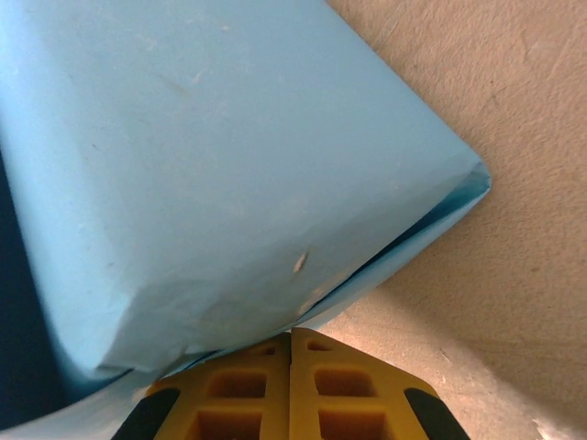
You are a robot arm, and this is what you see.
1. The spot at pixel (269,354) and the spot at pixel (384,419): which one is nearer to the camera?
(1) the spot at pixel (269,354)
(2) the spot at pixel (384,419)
2
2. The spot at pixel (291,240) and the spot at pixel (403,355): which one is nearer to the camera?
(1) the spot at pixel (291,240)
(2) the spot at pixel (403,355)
1
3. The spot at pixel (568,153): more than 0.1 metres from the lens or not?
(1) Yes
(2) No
2
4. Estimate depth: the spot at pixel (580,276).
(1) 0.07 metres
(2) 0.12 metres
1
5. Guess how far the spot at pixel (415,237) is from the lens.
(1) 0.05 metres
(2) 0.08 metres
2
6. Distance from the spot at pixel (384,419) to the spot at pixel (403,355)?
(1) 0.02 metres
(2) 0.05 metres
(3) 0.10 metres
2
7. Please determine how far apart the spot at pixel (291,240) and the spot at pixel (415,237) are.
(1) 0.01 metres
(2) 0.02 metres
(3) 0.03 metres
3
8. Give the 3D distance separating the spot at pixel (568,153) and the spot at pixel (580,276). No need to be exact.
0.02 metres
